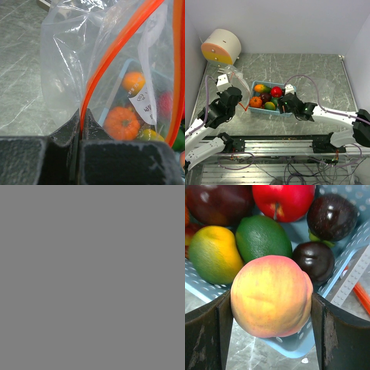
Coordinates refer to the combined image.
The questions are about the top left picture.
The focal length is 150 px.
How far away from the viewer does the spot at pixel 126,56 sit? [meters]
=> approx. 0.260m
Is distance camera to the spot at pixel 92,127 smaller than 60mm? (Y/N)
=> N
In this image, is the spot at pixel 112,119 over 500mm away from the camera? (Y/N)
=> N
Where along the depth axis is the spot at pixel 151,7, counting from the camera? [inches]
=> approx. 2.7in
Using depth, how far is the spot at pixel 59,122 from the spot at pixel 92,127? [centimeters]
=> approx. 28.3cm
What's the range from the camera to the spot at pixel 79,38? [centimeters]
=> approx. 29.2cm
